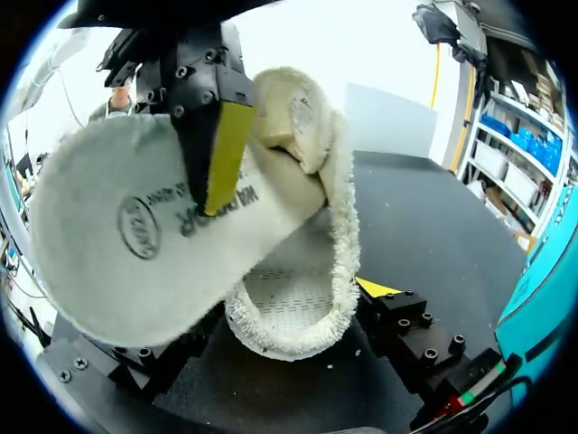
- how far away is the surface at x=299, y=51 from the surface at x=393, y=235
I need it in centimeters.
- 158 centimeters
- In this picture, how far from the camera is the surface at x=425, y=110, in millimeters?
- 318 millimeters
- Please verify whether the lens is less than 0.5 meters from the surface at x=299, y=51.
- No
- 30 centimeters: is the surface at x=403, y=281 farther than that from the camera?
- No
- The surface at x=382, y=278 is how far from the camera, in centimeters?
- 13 centimeters
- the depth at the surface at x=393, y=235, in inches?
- 7 inches
